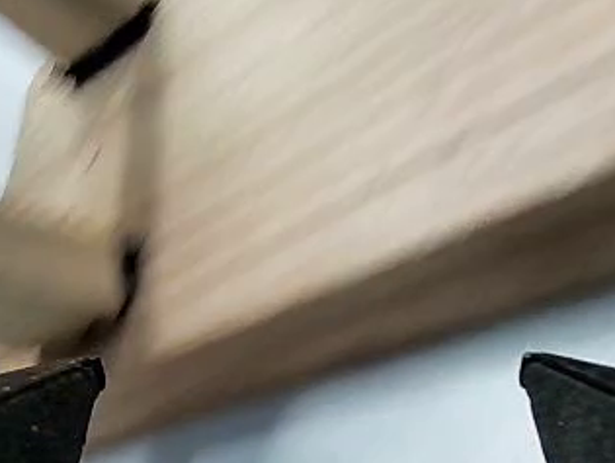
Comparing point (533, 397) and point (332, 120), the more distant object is point (332, 120).
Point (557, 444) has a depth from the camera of 7.9 centimeters.
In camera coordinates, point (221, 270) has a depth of 11.3 centimeters.
